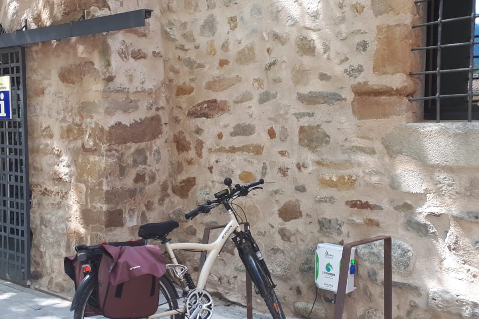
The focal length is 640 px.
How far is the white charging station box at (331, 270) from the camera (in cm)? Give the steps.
Edge pixels: (335, 244), (335, 292)
Physical size ≈ 30.9 cm
Size in the image = 292 - 244 = 48 px
Distance from the camera = focal length · physical size / size in the image = 640 · 30.9 / 48 = 412.0 cm
